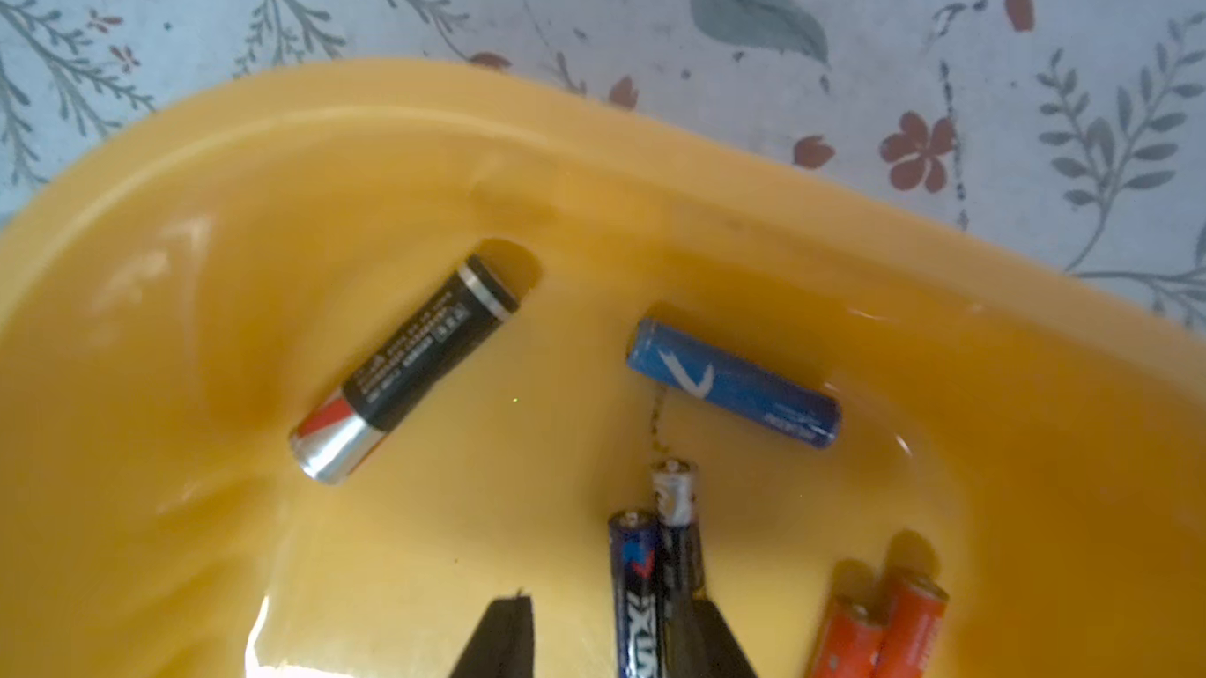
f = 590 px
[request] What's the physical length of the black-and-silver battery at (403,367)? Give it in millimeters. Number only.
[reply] 50
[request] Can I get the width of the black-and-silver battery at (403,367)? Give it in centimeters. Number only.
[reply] 1.2
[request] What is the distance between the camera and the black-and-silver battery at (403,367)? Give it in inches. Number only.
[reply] 4.4
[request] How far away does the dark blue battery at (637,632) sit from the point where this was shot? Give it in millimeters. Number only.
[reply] 115
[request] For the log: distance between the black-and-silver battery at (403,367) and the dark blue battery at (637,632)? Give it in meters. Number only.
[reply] 0.066
